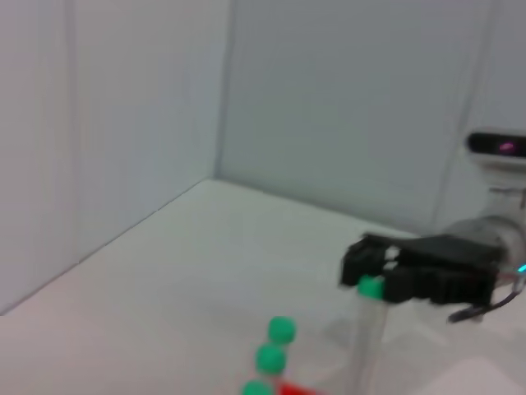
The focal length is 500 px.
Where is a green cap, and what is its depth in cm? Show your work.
Position in the image: (370, 286)
Edges: (356, 286), (383, 288)
Size in pixels = sqrt((383 - 356)^2 + (288 - 286)^2) = 27 px
Actual size ≈ 2.3 cm
Distance from the camera = focal length * actual size / size in pixels = 500 * 2.3 / 27 = 42.6 cm
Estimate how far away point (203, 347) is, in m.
0.513
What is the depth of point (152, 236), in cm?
70.5
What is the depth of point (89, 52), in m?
0.531
